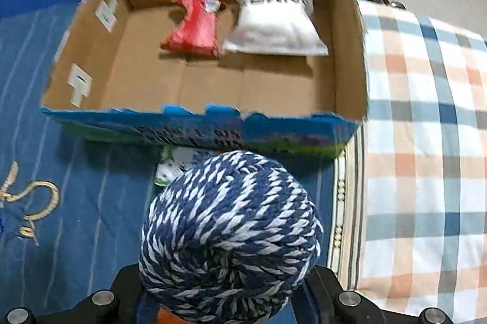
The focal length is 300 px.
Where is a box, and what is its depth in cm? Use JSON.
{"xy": [349, 30], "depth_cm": 30.7}
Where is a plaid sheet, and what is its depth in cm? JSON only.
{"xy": [441, 136], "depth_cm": 35.2}
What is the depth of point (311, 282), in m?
0.09
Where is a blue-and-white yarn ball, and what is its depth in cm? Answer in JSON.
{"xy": [233, 233], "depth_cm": 7.6}
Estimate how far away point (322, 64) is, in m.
0.39
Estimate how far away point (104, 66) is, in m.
0.42
